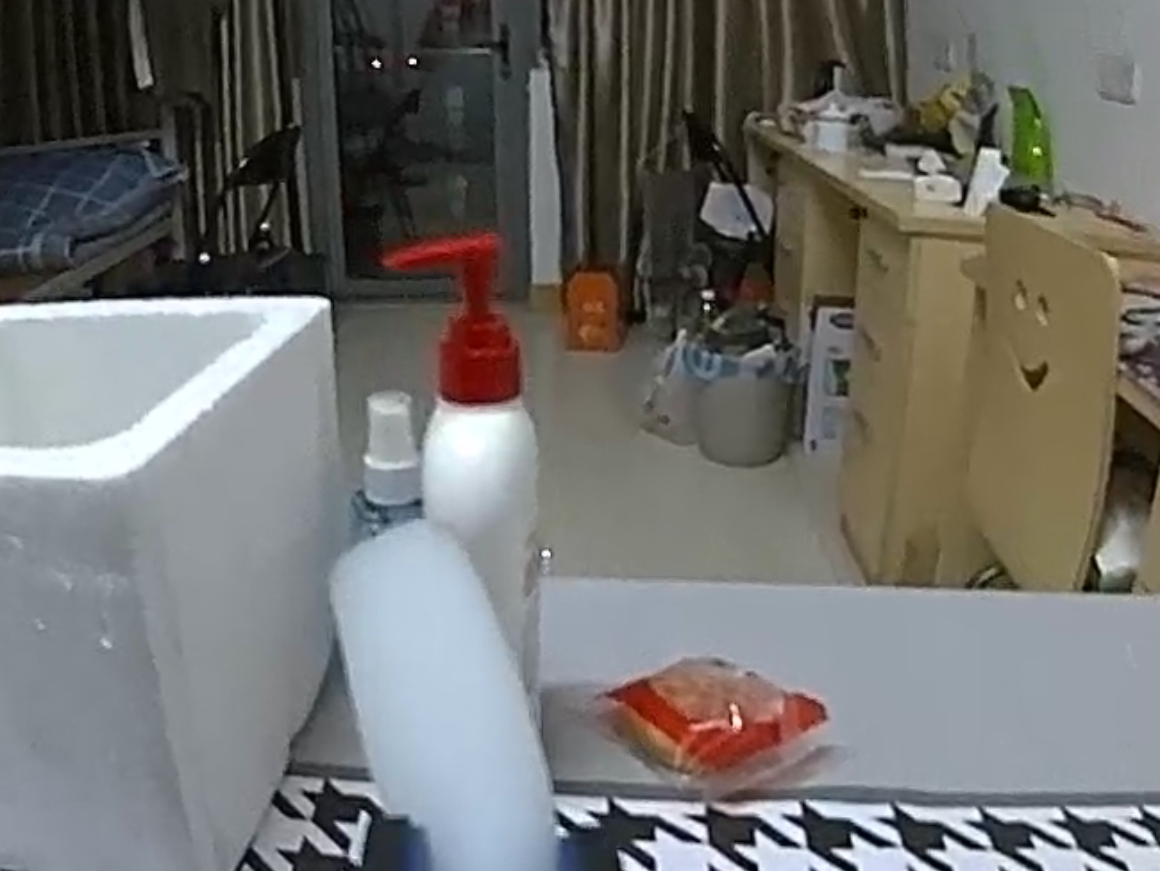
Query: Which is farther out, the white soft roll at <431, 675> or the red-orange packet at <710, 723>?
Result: the red-orange packet
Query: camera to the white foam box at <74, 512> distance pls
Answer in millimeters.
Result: 280 mm
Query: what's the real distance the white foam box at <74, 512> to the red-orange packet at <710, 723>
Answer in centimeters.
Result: 24.2 cm
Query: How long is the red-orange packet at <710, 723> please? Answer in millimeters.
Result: 78 mm
